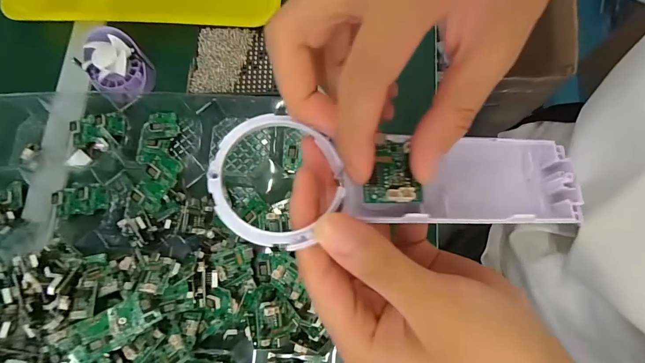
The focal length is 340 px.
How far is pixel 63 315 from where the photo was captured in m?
0.285

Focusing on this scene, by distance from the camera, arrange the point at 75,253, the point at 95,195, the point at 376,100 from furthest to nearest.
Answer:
the point at 95,195
the point at 75,253
the point at 376,100

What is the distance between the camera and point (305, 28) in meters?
0.129

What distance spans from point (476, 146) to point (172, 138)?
1.030 feet

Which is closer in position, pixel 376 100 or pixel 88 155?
pixel 376 100

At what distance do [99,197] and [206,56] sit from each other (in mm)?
186

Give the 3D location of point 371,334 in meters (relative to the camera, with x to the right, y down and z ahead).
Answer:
(0.022, 0.068, 0.152)

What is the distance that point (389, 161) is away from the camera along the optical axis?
0.158 meters

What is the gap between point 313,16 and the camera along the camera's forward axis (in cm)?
12.8

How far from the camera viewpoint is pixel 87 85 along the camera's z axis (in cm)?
37.2

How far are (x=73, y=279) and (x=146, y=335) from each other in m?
0.080

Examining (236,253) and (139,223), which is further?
(139,223)

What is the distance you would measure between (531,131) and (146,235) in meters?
0.476

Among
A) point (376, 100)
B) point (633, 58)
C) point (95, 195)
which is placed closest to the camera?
point (376, 100)

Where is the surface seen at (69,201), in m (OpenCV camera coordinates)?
(-0.262, 0.020, 0.356)

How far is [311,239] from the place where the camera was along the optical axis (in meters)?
0.140

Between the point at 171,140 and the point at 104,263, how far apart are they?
137mm

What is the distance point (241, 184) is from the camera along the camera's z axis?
14.08 inches

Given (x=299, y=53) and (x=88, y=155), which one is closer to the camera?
(x=299, y=53)

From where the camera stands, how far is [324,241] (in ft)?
0.456

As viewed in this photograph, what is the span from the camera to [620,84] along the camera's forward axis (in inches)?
10.82

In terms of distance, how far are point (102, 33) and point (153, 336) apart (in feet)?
1.008

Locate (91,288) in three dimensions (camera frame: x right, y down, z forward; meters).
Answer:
(-0.191, 0.088, 0.283)
